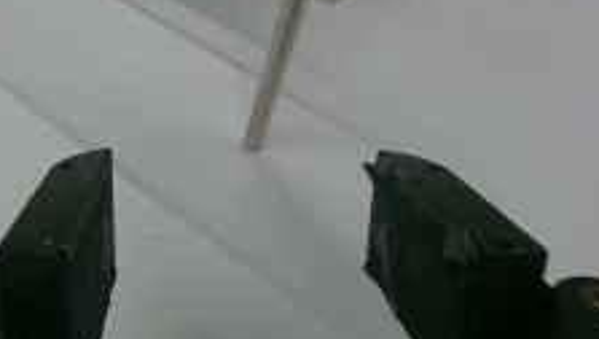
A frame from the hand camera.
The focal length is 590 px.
the corner post @ 283,39 depth value: 0.148 meters
the point at 401,211 camera depth: 0.091 meters
the point at 597,200 distance from lens: 0.184 meters
the point at 181,238 depth value: 0.158 meters
sensor-to-point at 514,17 distance: 0.225 meters
the point at 49,141 depth from viewpoint: 0.169 meters
deeper object, the point at 487,146 vs the point at 157,321: the point at 487,146
